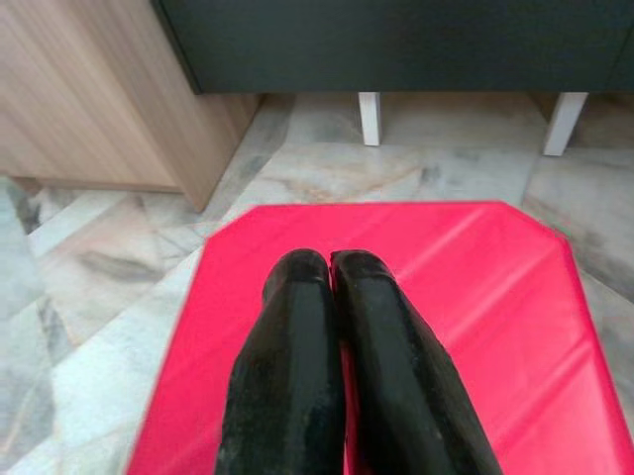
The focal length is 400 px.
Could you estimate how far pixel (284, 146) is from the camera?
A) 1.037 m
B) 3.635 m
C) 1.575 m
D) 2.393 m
A)
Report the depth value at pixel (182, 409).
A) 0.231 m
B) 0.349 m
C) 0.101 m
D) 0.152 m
A)
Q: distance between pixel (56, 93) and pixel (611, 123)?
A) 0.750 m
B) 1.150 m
B)
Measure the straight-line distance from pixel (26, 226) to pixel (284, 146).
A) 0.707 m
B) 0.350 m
A)
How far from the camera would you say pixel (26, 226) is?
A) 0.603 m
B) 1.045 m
B)
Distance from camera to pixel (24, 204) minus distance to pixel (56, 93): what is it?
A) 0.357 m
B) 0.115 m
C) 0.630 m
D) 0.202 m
A)
